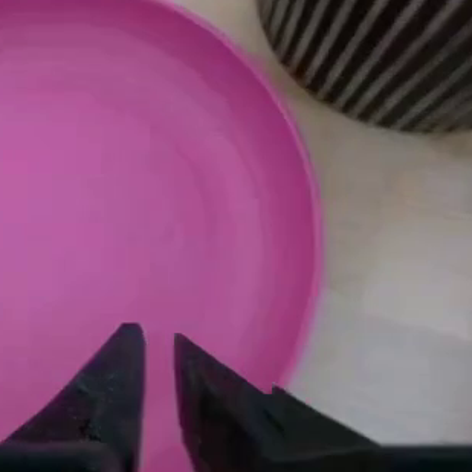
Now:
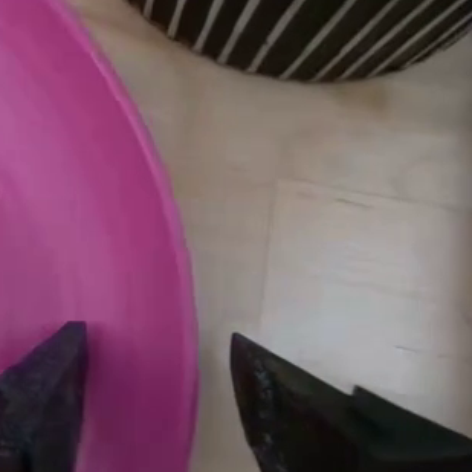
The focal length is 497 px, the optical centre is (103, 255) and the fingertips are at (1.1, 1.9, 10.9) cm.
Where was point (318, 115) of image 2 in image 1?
[418, 155]
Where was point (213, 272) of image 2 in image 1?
[341, 251]
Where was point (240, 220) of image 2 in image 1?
[361, 220]
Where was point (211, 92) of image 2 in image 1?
[344, 137]
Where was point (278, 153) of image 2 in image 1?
[389, 179]
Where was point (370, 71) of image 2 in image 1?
[459, 126]
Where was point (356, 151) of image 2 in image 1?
[444, 181]
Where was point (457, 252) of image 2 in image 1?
out of view
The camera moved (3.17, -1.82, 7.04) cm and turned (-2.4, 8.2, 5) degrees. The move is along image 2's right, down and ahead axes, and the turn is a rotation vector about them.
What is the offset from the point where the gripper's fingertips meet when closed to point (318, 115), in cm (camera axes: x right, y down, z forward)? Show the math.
Same point in image 1: (418, 155)
Lens distortion: small
Corrected for the turn = (418, 155) rotated by (2.4, -8.2, -5) degrees = (319, 119)
Parallax in y = 119 - 115 = 4 px, too small to triangulate
Depth by eye ~ 11.4 cm
Right of the camera = (x - centre x) * depth / focal length = (318 - 103) * 11.4 / 497 = 4.9 cm
Down from the camera = (y - centre y) * depth / focal length = (115 - 255) * 11.4 / 497 = -3.2 cm
Offset = (right, down, depth) - fingertips = (4.9, -3.2, 11.4) - (1.1, 1.9, 10.9) = (3.8, -5.1, 0.5) cm
Would the fingertips close on that exact spot? no
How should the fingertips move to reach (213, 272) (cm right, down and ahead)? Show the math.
Same point in image 1: (341, 251)
Lens distortion: small
Corrected for the turn = (341, 251) rotated by (2.4, -8.2, -5) degrees = (257, 214)
Parallax in y = 214 - 272 = -58 px
Pixels from centre = 214 - 255 = -41 px
Depth = (focal length * move down - pixels from centre * move ahead) / parallax = (497 * (-1.82) - (-41) * 7.04) / (-58) = (-904.54 - (-288.64)) / (-58) = -615.9 / (-58) = 10.6 cm
Right of the camera = (x - centre x) * depth / focal length = (213 - 103) * 10.6 / 497 = 2.3 cm
Down from the camera = (y - centre y) * depth / focal length = (272 - 255) * 10.6 / 497 = 0.4 cm
Offset = (right, down, depth) - fingertips = (2.3, 0.4, 10.6) - (1.1, 1.9, 10.9) = (1.2, -1.5, -0.3) cm
Would the fingertips close on that exact spot? maybe
